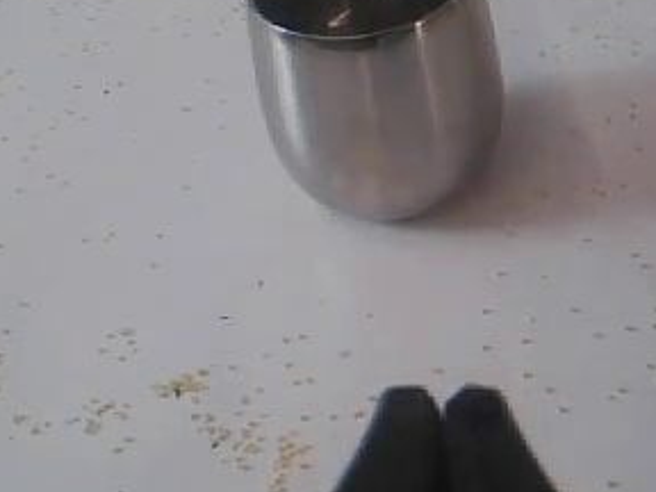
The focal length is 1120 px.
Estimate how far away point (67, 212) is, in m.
0.37
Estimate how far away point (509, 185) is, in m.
0.36
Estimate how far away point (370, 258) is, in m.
0.34
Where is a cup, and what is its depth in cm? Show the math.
Position in the image: (376, 94)
Endpoints: (257, 92), (494, 45)
Apparent size = sqrt((494 - 257)**2 + (92 - 45)**2) = 242 px
Physical size ~ 7.2 cm
Depth = focal length * physical size / apparent size = 1120 * 7.2 / 242 = 33.3 cm
